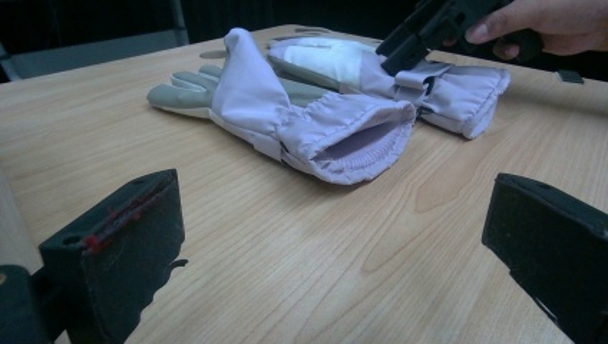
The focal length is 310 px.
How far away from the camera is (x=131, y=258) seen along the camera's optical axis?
6.5cm

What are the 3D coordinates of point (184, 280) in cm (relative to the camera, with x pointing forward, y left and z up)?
(15.0, 5.8, -5.2)

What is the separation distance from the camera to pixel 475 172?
8.76 inches

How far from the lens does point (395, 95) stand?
0.289 meters

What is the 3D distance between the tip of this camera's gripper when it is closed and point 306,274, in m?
0.059

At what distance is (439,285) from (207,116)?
23.0 centimetres

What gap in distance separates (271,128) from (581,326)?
187mm

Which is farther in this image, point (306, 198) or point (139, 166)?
point (139, 166)

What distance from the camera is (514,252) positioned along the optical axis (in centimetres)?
8.1

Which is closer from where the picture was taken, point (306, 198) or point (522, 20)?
point (306, 198)

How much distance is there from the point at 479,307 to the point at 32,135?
0.355m

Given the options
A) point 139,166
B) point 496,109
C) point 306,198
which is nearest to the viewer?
point 306,198

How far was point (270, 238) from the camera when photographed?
17.2 cm

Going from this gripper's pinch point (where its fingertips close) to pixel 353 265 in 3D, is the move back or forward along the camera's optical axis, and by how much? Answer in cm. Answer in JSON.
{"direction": "forward", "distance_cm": 4.4}

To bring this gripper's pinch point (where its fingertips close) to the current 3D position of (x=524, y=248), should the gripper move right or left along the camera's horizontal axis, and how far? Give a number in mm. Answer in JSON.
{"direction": "right", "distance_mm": 45}

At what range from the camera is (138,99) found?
0.336 m

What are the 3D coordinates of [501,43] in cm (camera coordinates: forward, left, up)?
(29.4, -18.8, 12.3)

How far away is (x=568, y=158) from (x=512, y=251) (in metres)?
0.217

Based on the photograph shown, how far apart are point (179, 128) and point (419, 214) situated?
0.213 meters

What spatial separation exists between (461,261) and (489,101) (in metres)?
0.158

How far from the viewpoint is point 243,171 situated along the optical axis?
8.82 inches

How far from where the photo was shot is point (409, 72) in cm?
28.0

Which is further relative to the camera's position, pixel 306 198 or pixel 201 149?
pixel 201 149

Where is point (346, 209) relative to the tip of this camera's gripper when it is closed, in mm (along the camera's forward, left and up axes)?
(78, -16, -16)

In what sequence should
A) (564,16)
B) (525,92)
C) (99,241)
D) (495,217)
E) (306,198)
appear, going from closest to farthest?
1. (99,241)
2. (495,217)
3. (306,198)
4. (564,16)
5. (525,92)

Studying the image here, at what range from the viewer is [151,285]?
0.073 metres

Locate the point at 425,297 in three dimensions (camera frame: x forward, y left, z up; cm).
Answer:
(14.2, -5.6, -5.7)
